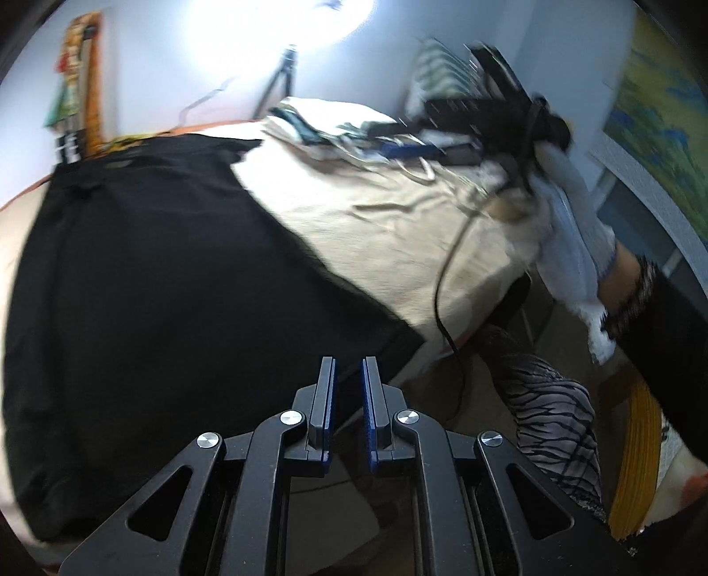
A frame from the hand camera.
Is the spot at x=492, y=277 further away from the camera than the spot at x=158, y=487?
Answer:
yes
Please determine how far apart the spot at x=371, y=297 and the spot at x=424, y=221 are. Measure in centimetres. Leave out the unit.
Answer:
17.1
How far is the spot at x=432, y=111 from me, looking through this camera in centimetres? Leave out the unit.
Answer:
15.8
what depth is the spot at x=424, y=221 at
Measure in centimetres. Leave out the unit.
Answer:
31.2
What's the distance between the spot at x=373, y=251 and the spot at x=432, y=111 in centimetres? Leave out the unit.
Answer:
13.4
